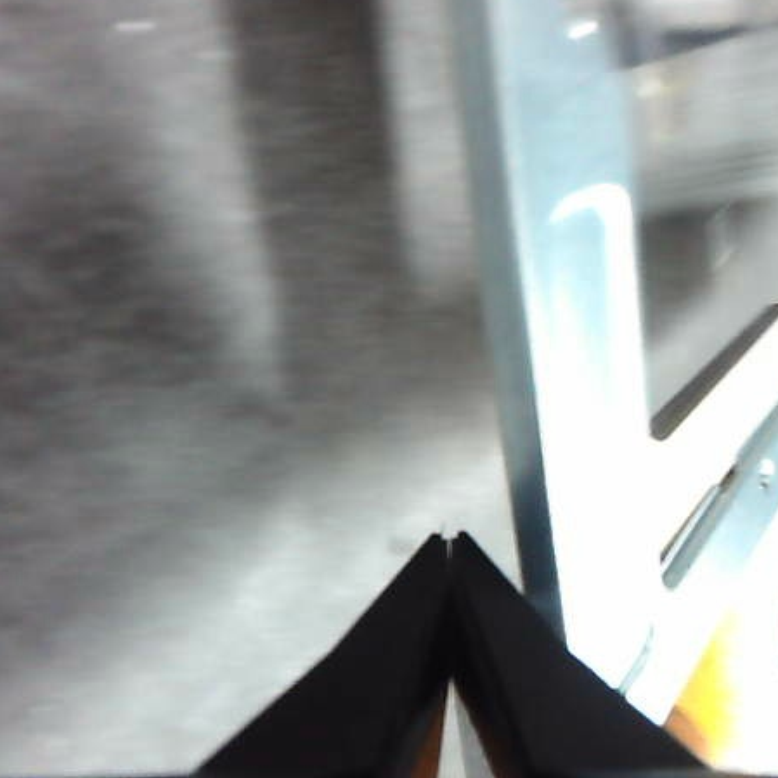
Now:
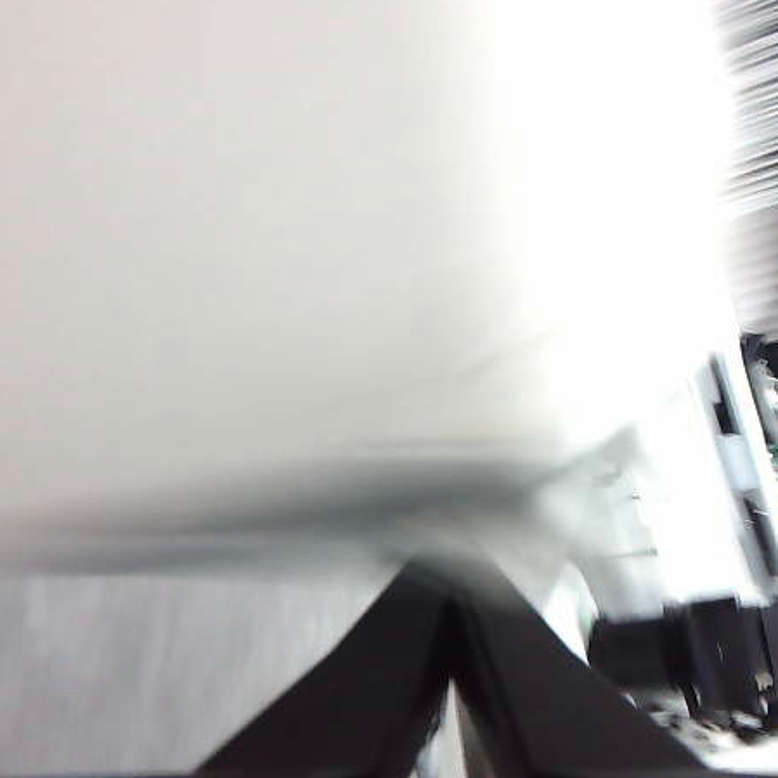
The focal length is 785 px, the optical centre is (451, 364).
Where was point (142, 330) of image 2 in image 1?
out of view
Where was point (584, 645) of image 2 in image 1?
out of view
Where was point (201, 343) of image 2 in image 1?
out of view
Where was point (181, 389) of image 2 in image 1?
out of view
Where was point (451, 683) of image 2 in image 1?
on the gripper
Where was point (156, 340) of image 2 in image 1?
out of view
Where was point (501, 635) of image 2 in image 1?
on the gripper
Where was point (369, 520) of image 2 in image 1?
out of view
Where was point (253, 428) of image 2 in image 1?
out of view
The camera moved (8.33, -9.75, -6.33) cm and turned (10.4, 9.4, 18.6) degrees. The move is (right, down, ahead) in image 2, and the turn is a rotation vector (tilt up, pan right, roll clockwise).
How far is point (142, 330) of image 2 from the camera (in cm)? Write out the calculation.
In image 1: out of view, so can't triangulate
Estimated depth ≈ 20.6 cm
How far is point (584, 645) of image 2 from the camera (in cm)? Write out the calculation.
In image 1: out of view, so can't triangulate
Estimated depth ≈ 59.3 cm
